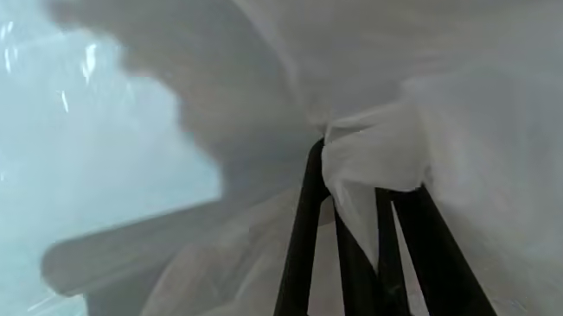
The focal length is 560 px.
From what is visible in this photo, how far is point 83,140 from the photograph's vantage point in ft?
0.577

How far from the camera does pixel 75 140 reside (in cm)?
17.7

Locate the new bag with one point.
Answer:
(486, 72)

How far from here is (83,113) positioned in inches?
6.89

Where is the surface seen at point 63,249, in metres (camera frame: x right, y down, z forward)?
(-0.072, 0.030, 0.184)

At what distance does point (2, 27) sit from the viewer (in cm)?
18.4

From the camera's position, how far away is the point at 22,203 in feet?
0.605

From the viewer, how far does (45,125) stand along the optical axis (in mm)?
178

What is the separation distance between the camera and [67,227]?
0.598 ft

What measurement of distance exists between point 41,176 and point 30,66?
0.035 meters

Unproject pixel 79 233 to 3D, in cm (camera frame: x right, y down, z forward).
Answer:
(-6.6, 2.5, 18.2)

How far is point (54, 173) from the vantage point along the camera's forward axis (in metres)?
0.180
